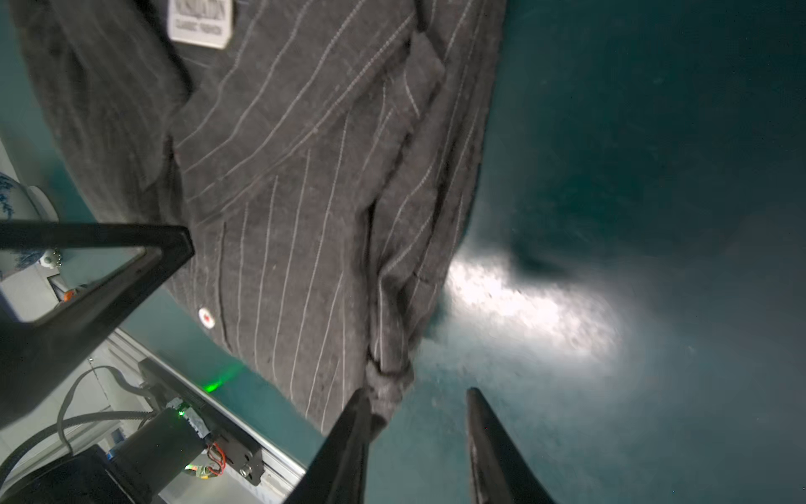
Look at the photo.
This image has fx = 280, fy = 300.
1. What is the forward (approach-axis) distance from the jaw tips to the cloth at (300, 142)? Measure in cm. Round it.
Approximately 6cm.
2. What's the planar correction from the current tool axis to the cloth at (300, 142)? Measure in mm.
You'd move 42mm to the left and 70mm up.
